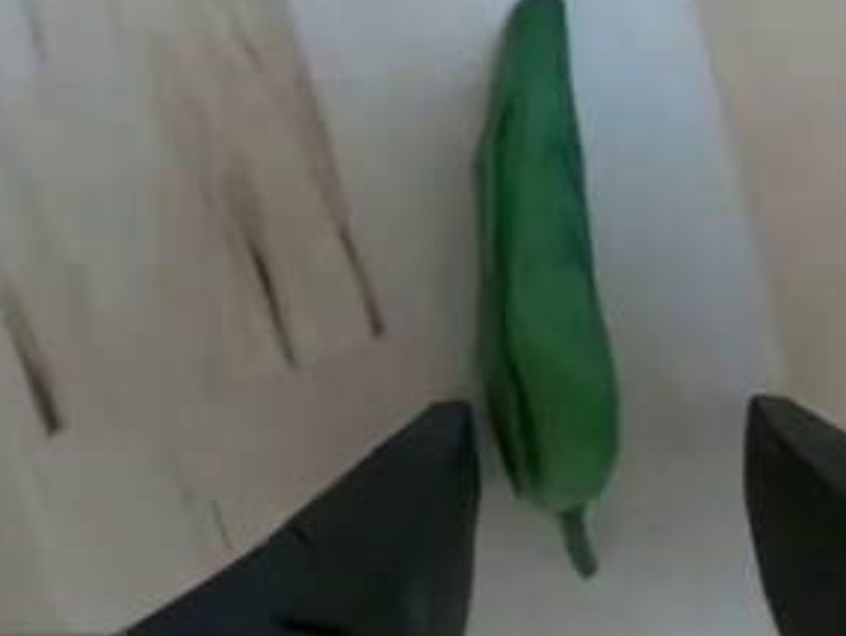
A hand reaching in from which edge of the photo is more likely to knock the green chilli, left or right?
Right

To tow the green chilli toward the nearer side edge of the picture, do you pull it left?
No

